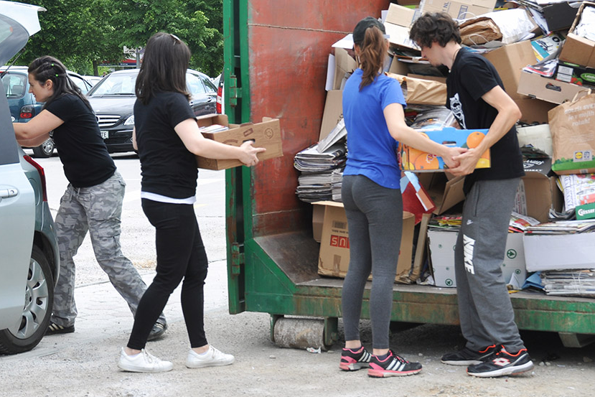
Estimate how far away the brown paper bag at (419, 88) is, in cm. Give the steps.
Endpoints: (385, 74), (445, 83)
Actual size ≈ 39.2 cm
Apparent size = √((445 - 385)² + (83 - 74)²) = 61 px
Focal length ≈ 930 px
Distance from the camera = focal length · actual size / apparent size = 930 · 39.2 / 61 = 597.6 cm
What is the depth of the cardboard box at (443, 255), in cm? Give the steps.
Endpoints: (443, 230), (441, 287)
Actual size ≈ 33.8 cm
Apparent size = √((443 - 441)² + (287 - 230)²) = 57 px
Distance from the camera = focal length · actual size / apparent size = 930 · 33.8 / 57 = 551.5 cm
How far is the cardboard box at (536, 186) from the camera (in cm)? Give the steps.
Endpoints: (543, 158), (543, 222)
Actual size ≈ 38.4 cm
Apparent size = 222 - 158 = 64 px
Distance from the camera = focal length · actual size / apparent size = 930 · 38.4 / 64 = 558.0 cm
